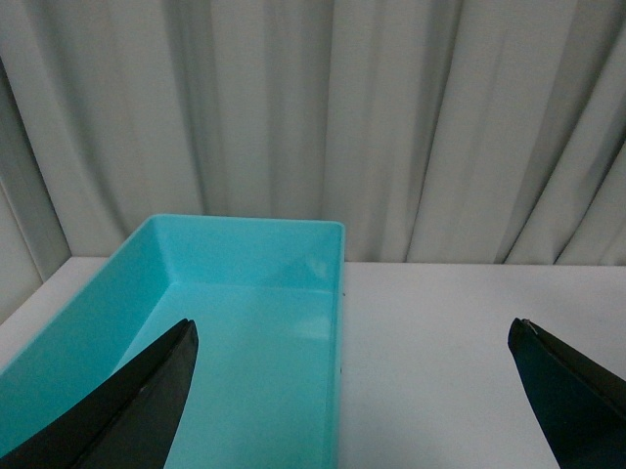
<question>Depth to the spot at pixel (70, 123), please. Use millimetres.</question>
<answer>approx. 460 mm</answer>
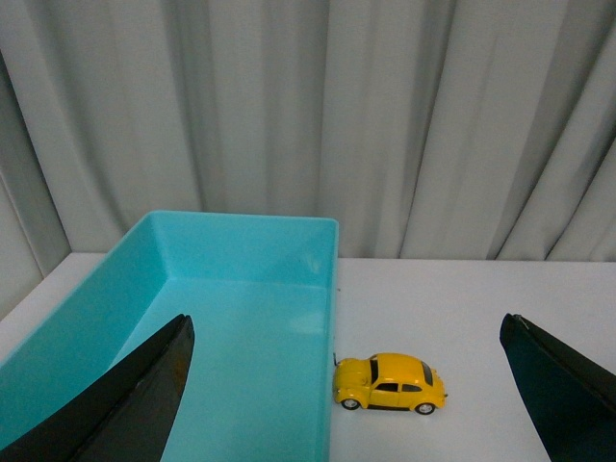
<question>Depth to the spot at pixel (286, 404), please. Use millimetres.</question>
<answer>approx. 366 mm</answer>
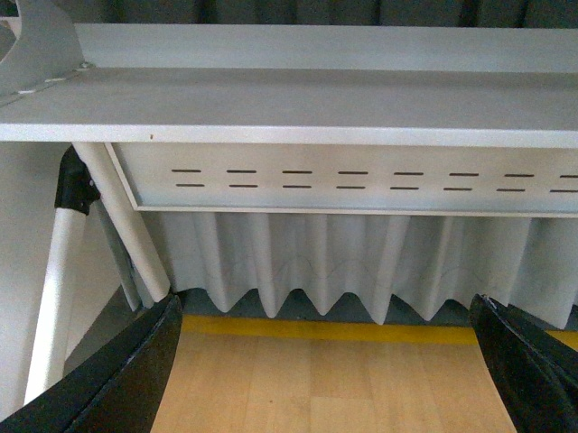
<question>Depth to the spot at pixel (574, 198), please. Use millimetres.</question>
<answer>approx. 587 mm</answer>
